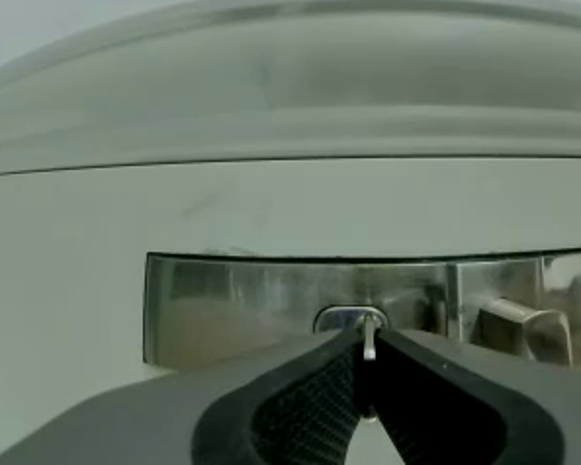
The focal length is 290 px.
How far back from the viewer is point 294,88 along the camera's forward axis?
0.536 feet

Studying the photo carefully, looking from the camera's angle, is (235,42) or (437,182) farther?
(235,42)

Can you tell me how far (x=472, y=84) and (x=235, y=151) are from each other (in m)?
0.148

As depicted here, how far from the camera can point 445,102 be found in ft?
0.469

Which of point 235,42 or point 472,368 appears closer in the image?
point 472,368

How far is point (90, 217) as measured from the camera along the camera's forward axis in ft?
0.667

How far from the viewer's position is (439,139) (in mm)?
148

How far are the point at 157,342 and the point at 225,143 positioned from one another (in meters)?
0.127

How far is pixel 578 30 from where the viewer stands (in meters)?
0.108

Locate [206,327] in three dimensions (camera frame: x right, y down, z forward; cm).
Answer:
(-4.8, 5.3, 17.0)

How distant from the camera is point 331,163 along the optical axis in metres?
0.161

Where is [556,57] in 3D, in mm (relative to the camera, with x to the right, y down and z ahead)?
(164, -109, 117)

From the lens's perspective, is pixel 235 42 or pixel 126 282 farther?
pixel 126 282

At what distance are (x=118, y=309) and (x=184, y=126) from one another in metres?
0.125

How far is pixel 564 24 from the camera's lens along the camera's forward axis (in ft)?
0.362

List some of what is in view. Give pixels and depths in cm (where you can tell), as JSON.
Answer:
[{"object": "door", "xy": [34, 288]}, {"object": "key", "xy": [366, 338]}, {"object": "lock plate", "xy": [229, 301], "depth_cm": 16.7}]

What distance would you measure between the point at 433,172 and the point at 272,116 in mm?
99

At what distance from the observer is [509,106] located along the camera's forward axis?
0.437ft
